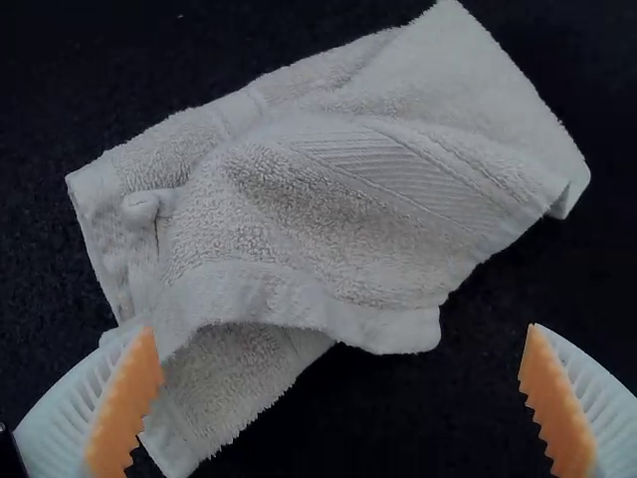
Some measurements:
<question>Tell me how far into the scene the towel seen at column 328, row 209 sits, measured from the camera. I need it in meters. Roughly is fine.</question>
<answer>0.18 meters.</answer>
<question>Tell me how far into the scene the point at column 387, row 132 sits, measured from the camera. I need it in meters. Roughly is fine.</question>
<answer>0.17 meters.</answer>
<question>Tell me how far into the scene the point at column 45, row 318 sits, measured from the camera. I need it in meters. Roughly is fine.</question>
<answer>0.20 meters.</answer>
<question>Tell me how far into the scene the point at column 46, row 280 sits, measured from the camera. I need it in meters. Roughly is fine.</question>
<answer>0.20 meters.</answer>
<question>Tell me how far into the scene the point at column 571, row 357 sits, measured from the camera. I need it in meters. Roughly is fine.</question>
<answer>0.10 meters.</answer>
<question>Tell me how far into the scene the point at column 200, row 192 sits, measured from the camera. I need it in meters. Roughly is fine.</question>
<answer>0.16 meters.</answer>
